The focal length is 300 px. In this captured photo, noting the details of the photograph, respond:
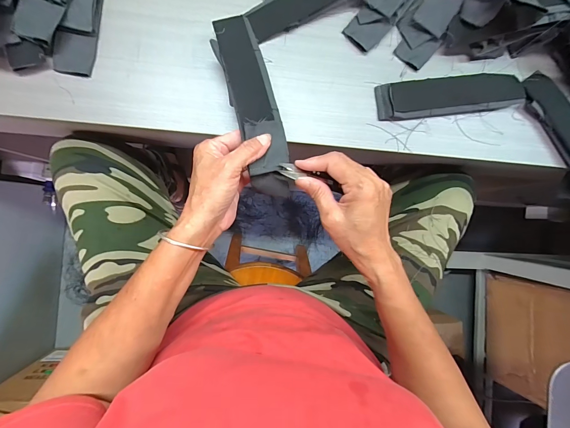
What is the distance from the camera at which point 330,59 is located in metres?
0.40

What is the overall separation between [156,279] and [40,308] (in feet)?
3.01

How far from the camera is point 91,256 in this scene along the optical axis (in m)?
0.40

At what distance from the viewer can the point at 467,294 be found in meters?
1.10

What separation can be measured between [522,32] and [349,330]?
0.44m

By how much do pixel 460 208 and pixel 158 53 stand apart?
1.542ft

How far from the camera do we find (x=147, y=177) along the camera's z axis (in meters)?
0.47

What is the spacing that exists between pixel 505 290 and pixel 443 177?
0.76 m

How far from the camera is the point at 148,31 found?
37.7cm

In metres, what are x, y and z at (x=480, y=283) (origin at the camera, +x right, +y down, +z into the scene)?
(0.701, 0.249, 1.061)

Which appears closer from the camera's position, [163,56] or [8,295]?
[163,56]

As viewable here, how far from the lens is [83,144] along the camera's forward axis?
407mm

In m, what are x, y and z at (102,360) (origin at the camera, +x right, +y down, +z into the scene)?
(-0.163, 0.131, 0.264)

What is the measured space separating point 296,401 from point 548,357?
101.9cm

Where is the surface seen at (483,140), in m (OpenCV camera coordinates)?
(0.276, -0.102, 0.412)

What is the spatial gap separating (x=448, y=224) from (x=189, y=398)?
40.2cm

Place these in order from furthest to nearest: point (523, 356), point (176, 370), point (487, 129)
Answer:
point (523, 356), point (487, 129), point (176, 370)

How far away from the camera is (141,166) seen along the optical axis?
46.9 centimetres

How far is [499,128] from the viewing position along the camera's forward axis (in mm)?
410

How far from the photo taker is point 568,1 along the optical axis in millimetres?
344

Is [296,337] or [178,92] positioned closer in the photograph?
[296,337]

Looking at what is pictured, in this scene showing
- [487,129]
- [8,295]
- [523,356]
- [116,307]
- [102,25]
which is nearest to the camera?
[116,307]

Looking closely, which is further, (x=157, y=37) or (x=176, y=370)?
(x=157, y=37)
